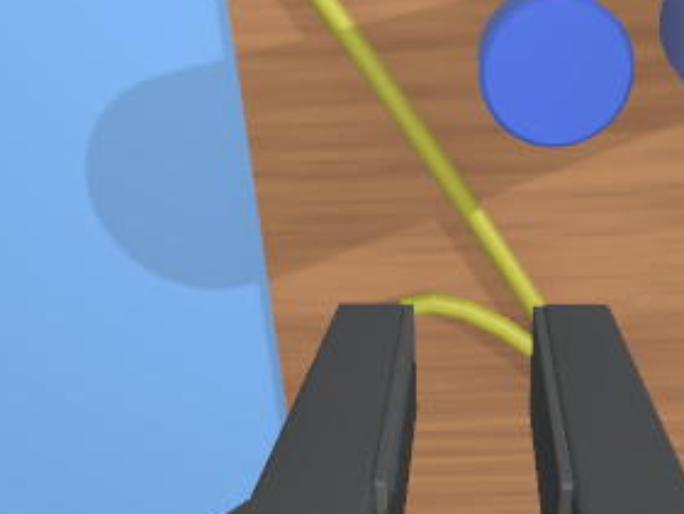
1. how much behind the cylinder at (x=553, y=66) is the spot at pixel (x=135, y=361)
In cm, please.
9.4
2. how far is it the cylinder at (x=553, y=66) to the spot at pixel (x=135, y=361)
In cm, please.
17.4
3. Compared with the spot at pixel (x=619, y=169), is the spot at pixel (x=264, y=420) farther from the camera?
Yes
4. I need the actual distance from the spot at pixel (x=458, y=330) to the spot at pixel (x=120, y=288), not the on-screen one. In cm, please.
11.2
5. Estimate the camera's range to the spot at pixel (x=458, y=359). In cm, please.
24.2
